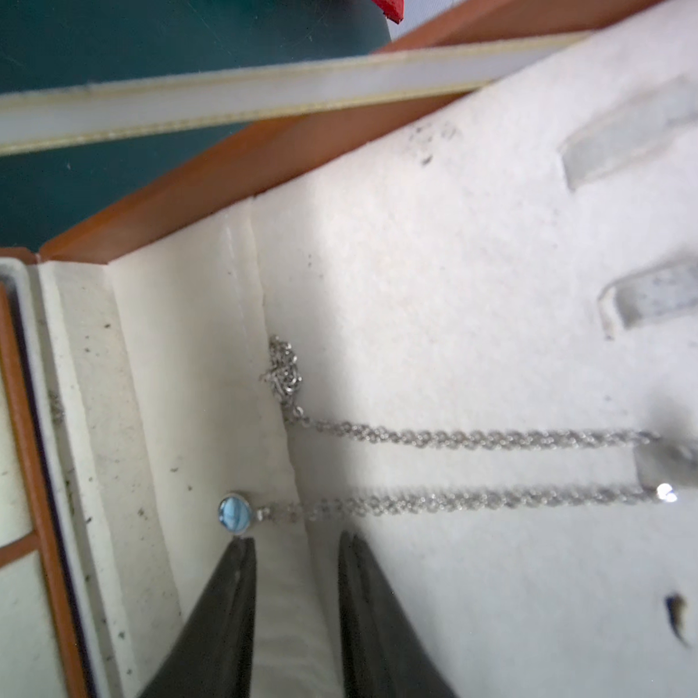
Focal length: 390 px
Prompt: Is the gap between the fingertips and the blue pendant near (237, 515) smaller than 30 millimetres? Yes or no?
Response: yes

